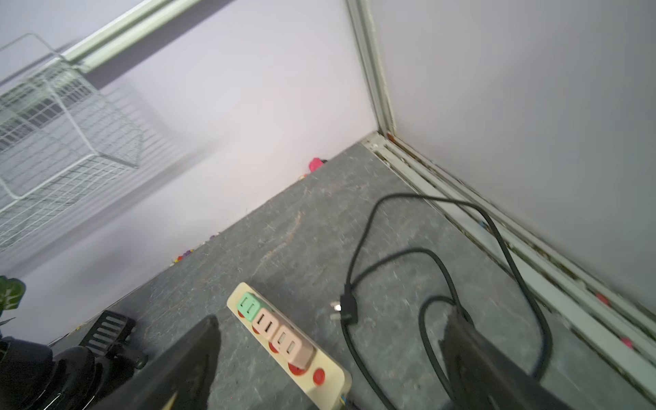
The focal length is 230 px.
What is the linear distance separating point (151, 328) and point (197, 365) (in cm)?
55.8

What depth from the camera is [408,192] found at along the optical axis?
0.453 metres

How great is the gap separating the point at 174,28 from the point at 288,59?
0.188 meters

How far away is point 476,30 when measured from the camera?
0.278 m

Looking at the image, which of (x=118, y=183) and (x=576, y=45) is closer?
(x=576, y=45)

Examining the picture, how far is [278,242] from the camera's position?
0.499m

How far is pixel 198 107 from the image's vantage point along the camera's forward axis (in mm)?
439

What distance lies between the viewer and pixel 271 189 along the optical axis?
592 millimetres

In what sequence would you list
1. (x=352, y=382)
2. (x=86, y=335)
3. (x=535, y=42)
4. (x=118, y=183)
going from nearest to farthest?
(x=535, y=42) → (x=352, y=382) → (x=118, y=183) → (x=86, y=335)

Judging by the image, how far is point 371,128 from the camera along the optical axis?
60.7cm

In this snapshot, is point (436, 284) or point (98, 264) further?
point (98, 264)

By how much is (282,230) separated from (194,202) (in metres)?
0.222

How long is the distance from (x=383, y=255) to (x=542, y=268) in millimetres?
208

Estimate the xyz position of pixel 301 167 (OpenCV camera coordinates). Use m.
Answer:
(-0.073, -0.076, 0.591)

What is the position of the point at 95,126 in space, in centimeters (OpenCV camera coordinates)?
(-39.9, -11.6, 39.1)

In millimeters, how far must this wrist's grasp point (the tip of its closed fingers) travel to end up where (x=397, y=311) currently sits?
272

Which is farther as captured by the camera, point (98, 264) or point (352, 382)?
point (98, 264)

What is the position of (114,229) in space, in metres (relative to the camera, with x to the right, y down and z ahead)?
(-0.474, 0.062, 0.506)

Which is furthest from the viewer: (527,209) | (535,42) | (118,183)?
(118,183)

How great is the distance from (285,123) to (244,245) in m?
0.276

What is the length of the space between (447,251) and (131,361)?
22.98 inches

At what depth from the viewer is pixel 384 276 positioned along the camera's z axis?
36.8 centimetres

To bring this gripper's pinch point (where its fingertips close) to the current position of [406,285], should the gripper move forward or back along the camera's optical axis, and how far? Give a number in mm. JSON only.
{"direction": "forward", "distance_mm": 251}

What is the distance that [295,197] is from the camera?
1.867 feet

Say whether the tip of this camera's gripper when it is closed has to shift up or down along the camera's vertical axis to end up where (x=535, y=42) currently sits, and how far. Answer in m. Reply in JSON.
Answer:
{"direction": "up", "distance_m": 0.195}

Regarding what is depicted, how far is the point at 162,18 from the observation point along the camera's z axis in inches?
13.51

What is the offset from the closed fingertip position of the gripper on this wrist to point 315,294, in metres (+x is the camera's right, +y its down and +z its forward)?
(-0.025, 0.101, 0.297)
